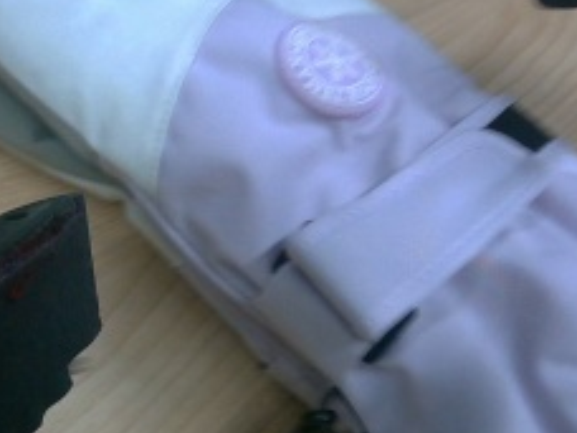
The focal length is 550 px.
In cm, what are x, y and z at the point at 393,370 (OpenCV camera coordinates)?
(2.2, 3.2, 11.5)

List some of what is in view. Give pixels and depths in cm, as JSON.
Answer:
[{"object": "round badge", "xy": [327, 69], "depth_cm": 13.7}]

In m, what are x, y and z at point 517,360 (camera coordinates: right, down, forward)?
(0.050, 0.031, 0.118)

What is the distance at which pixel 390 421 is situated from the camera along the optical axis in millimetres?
117

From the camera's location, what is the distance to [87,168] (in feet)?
0.568

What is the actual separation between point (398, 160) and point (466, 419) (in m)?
0.060

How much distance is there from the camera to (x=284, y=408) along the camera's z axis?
16.6cm

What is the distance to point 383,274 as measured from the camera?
111 mm

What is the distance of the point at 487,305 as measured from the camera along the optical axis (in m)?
0.123

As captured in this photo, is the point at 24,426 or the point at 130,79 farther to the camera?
the point at 130,79

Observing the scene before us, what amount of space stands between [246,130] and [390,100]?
0.131ft

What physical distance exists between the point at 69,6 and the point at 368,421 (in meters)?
0.127

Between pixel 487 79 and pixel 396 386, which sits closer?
pixel 396 386

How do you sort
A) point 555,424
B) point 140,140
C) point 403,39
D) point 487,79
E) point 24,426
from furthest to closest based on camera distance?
1. point 487,79
2. point 403,39
3. point 140,140
4. point 555,424
5. point 24,426

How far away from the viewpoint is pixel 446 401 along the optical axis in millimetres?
115

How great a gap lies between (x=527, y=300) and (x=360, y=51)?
0.076m

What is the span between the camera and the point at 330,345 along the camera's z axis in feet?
0.379

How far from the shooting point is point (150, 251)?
18.6 centimetres
